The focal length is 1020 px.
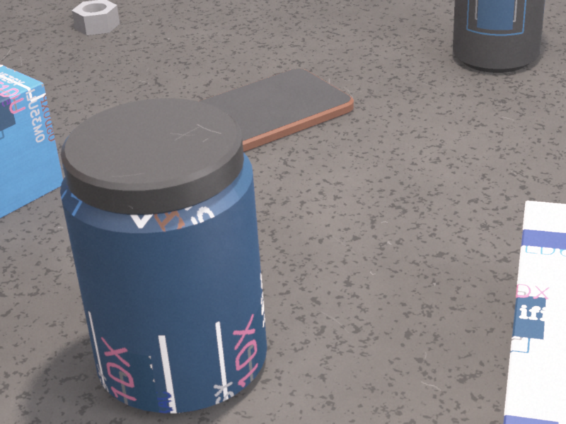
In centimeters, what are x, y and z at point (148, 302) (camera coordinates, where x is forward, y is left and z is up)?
(42.7, 5.6, -3.8)

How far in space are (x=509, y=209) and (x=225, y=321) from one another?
222mm

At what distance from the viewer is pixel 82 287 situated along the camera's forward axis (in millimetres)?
448

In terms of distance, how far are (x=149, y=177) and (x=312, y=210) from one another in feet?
0.699

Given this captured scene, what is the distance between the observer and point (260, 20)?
0.845m

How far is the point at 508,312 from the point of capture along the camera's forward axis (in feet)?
1.698

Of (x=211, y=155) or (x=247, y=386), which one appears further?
(x=247, y=386)

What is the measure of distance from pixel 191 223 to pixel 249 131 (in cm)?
26.8

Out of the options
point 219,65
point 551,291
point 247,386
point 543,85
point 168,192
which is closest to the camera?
point 168,192

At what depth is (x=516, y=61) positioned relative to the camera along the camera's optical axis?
2.403 ft

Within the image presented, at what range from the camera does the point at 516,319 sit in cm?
42.1

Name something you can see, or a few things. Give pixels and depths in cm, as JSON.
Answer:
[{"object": "nut", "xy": [95, 17], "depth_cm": 83.1}, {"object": "jar", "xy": [166, 252], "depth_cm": 41.3}]

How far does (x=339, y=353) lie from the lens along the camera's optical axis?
0.498 meters

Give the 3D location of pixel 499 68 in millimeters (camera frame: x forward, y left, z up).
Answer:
(734, -156, 103)

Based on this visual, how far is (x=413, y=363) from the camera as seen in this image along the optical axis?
490mm

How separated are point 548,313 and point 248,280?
128 mm

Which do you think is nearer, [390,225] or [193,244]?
[193,244]

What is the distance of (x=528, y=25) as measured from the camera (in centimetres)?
72.0
